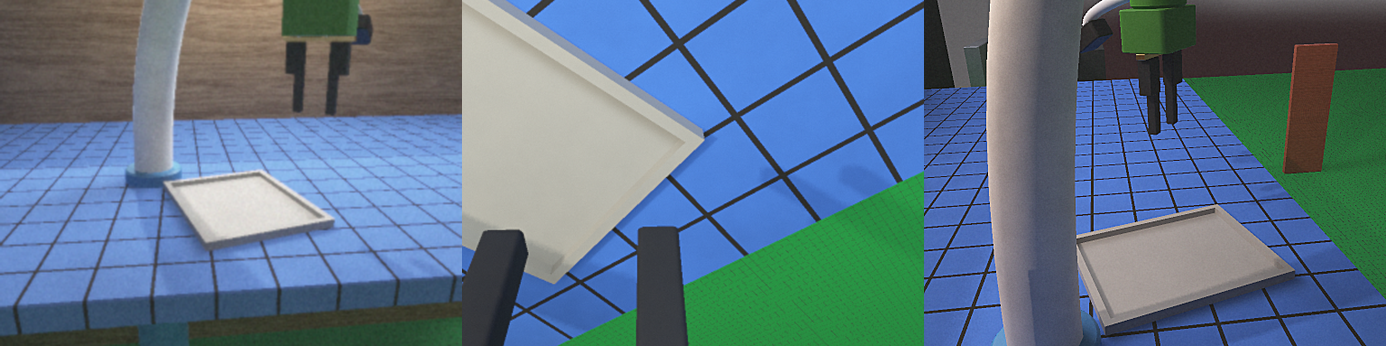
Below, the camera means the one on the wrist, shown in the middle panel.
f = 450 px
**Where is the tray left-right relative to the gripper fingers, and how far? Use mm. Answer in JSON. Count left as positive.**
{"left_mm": 80}

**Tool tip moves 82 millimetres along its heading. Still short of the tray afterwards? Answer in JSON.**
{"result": true}

